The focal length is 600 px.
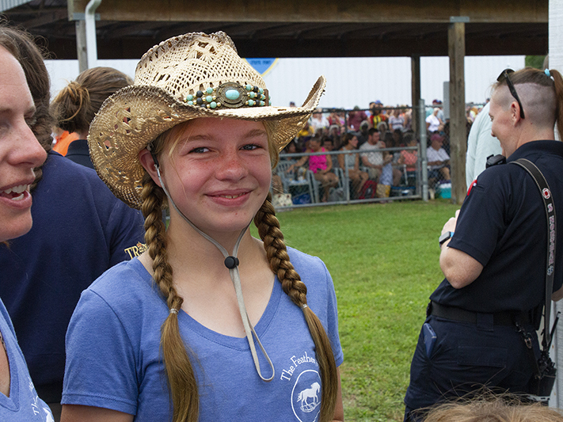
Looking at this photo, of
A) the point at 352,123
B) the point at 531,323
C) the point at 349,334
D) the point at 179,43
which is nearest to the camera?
the point at 179,43

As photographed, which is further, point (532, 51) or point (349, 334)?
point (532, 51)

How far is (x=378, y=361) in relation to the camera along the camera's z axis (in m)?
5.12

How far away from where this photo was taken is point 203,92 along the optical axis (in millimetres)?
1571

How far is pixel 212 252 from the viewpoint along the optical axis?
5.56ft

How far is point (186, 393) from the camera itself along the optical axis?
58.5 inches

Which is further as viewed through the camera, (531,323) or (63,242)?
(531,323)

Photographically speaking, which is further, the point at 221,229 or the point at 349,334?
the point at 349,334

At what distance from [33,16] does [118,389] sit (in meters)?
12.3

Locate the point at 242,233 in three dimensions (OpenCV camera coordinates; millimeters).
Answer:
(-113, 67, 1753)

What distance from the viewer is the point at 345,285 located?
746 cm

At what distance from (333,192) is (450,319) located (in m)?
11.2

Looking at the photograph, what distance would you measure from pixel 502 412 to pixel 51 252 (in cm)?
157

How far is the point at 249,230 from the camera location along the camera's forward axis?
1.87m

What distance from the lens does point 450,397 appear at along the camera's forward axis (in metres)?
2.85

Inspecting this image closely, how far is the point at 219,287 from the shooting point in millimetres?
1692

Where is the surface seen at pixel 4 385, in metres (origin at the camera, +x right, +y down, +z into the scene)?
(-0.60, 0.37, 1.28)

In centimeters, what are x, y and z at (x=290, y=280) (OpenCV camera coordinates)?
(3, 20, 175)

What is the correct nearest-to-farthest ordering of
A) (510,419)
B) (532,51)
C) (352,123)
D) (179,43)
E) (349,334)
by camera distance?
1. (510,419)
2. (179,43)
3. (349,334)
4. (352,123)
5. (532,51)

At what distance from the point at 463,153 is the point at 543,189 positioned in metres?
11.1

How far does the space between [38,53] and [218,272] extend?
3.58 feet

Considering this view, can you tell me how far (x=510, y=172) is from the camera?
9.31ft

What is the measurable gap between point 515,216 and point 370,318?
3607 mm
